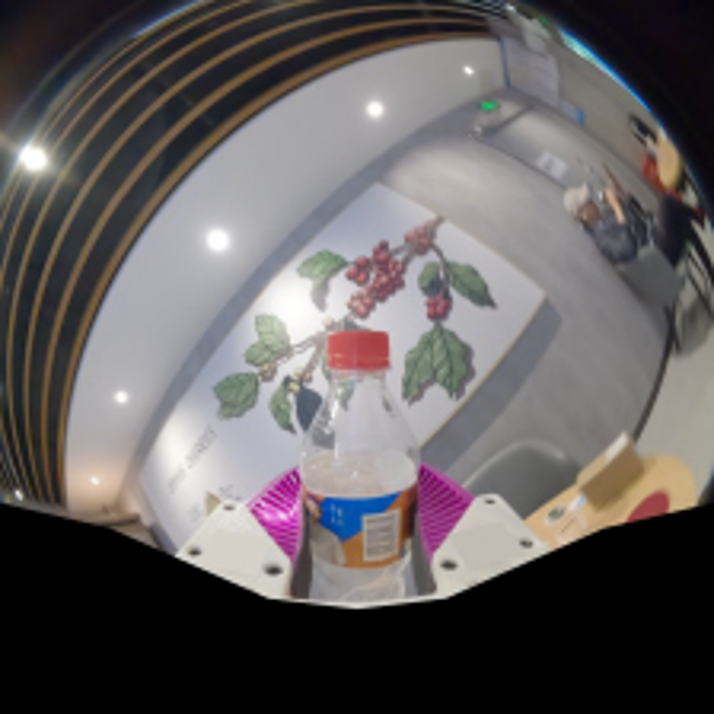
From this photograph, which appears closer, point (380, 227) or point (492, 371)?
point (492, 371)

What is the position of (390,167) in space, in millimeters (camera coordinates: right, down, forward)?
(229, -1294, 1591)

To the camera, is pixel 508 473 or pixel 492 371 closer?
pixel 508 473

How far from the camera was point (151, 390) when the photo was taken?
1617 mm

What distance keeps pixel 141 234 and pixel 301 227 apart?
1.021 metres

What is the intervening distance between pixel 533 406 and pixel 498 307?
48.9cm

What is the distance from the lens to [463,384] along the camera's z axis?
3.799 feet

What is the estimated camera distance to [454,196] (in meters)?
1.408

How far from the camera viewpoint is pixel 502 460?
94.6 centimetres

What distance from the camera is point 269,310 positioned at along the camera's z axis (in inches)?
60.10

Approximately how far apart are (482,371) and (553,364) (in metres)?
0.376

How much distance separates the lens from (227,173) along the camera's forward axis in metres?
1.104

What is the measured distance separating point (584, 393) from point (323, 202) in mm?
1922

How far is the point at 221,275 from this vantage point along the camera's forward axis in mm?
1543

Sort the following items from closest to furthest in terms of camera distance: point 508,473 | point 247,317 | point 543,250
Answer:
point 508,473 → point 543,250 → point 247,317

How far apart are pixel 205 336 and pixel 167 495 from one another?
126.3 centimetres

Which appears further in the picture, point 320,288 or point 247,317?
point 247,317

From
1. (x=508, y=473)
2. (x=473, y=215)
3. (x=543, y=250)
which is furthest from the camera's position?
(x=473, y=215)

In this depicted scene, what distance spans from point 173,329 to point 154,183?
0.961 meters

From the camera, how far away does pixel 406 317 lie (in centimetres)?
129.0

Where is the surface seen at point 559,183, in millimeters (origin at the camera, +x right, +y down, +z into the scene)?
(1390, -1184, 1216)

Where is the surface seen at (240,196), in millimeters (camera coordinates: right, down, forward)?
(-646, -884, 1262)

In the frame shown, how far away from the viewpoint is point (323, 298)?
1.438 m
